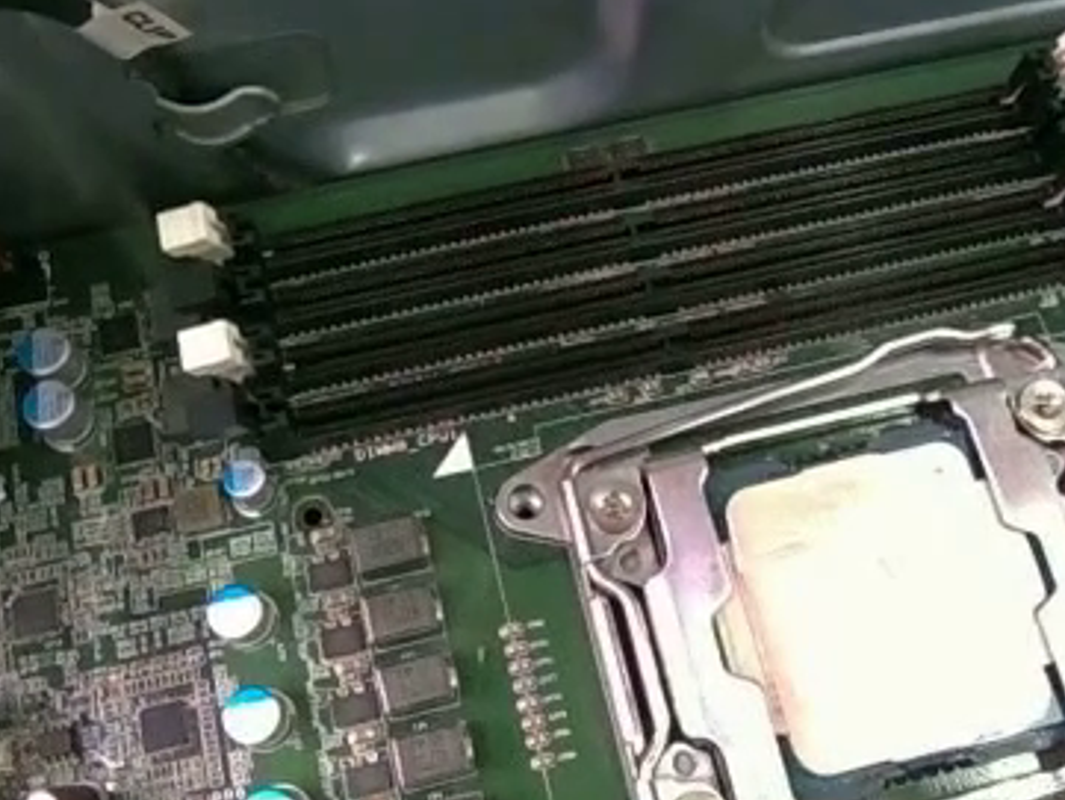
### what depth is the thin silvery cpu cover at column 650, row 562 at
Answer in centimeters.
17.4 cm

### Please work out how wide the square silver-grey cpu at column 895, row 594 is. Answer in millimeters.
45 mm

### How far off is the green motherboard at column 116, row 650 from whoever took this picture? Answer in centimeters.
17.3 cm

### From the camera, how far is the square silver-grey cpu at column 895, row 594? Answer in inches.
6.7 in

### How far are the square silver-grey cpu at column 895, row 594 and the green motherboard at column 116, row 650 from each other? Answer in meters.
0.114 m

